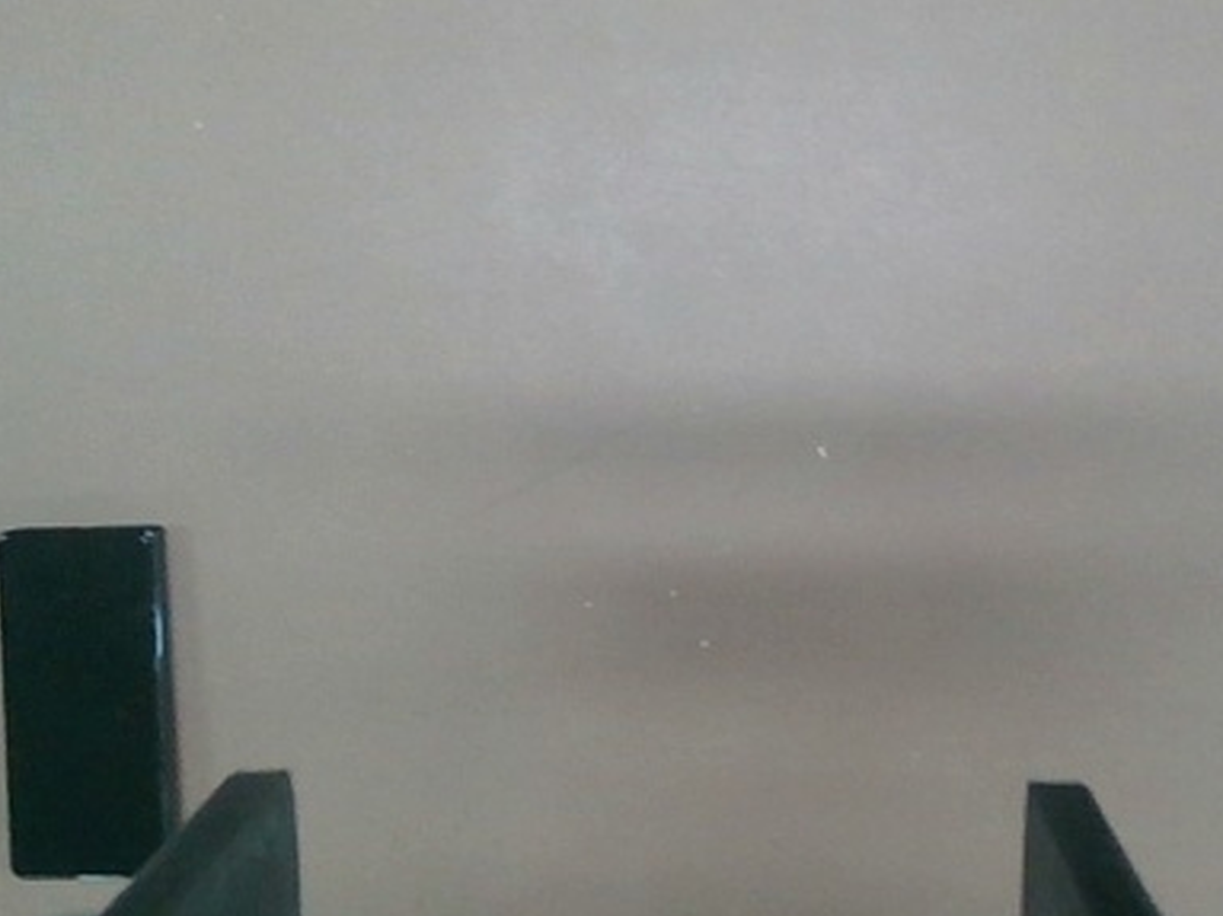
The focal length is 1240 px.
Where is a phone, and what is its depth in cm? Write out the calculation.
Position in the image: (84, 592)
Edge pixels: (80, 529), (97, 876)
Span in pixels = sqrt((97 - 80)^2 + (876 - 529)^2) = 347 px
Physical span: about 15.7 cm
Distance from the camera = focal length * physical span / span in pixels = 1240 * 15.7 / 347 = 56.1 cm
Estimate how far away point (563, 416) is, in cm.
54.0
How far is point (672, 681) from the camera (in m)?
0.548
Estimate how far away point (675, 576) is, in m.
0.545
